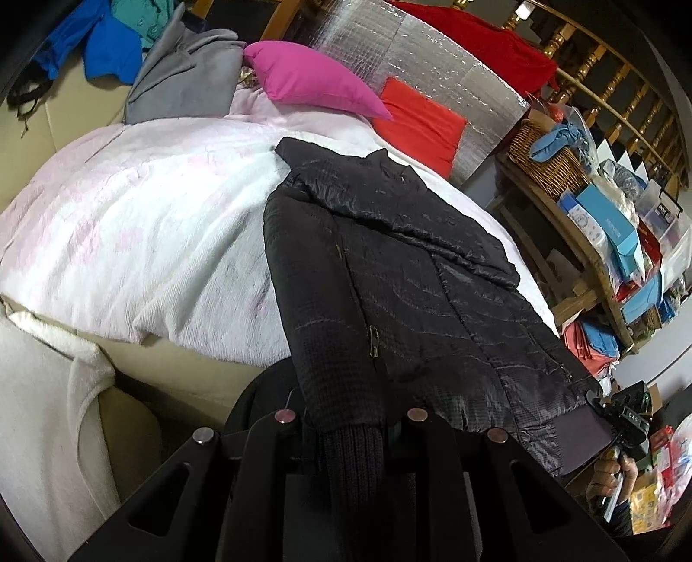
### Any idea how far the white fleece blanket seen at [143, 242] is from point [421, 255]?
0.330 metres

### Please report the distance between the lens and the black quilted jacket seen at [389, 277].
0.264 metres

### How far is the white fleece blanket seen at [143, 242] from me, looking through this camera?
0.206 metres

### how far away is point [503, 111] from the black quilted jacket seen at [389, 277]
1.201 metres

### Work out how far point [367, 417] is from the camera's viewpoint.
0.077 metres

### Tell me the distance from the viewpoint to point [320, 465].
0.070 metres

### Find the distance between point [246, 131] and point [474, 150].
1.063 metres

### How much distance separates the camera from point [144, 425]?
0.178 metres

